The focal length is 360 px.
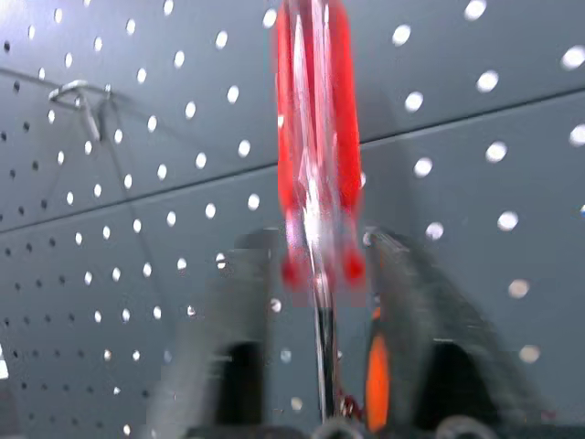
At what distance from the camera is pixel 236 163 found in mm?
172

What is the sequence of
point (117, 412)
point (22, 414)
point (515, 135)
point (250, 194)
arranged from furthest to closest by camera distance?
point (22, 414), point (117, 412), point (250, 194), point (515, 135)

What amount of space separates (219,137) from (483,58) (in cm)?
11.5

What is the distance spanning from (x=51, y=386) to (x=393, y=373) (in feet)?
0.899

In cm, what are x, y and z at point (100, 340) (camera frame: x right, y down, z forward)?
(-12.1, 7.5, 22.5)

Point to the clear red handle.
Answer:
(315, 137)

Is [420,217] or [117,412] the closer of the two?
[420,217]

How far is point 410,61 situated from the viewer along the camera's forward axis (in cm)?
13.8

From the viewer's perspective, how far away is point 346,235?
0.317 feet

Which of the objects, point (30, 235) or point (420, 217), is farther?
point (30, 235)

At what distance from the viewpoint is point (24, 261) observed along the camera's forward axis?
247 millimetres

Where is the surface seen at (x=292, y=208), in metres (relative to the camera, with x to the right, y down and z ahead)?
(0.000, -0.003, 0.098)

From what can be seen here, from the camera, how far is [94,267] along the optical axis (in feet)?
0.720

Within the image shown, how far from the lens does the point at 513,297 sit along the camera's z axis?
135mm

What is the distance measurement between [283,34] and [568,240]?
11.9 centimetres

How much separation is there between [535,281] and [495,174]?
4.2cm

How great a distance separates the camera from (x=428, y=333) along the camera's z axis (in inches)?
2.51

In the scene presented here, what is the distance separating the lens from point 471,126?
132 mm
